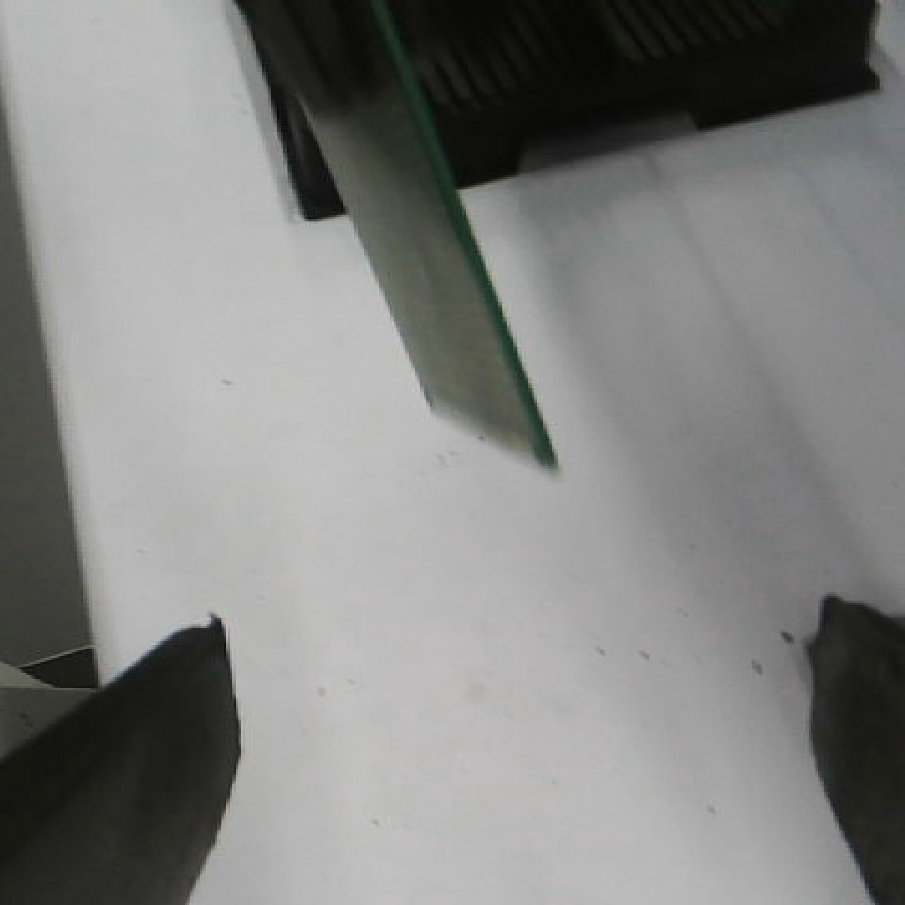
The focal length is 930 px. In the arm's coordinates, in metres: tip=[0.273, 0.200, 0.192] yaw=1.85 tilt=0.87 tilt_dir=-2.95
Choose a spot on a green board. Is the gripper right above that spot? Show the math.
Green board: at (338, 51)
Spot straight below the gripper: (468, 842)
Gap right in the image ~ -0.031 m
Gap up in the image ~ 0.108 m
Image right, in the arm's axes = (cos(yaw), sin(yaw)) = (cos(1.85), sin(1.85)) = (-0.276, 0.961)
Image up, in the arm's axes = (-sin(yaw), cos(yaw)) = (-0.961, -0.276)
Move = gap right * image right + gap up * image up = -0.031 * (-0.276, 0.961) + 0.108 * (-0.961, -0.276) = (-0.095, -0.060) m
Target = tip + move = (0.273, 0.200) + (-0.095, -0.060) = (0.178, 0.140) m
Length of the move = sqrt((-0.095)**2 + (-0.060)**2) = 0.112 m
Lined up (within 0.02 m)? 0.112 >= 0.02, so no
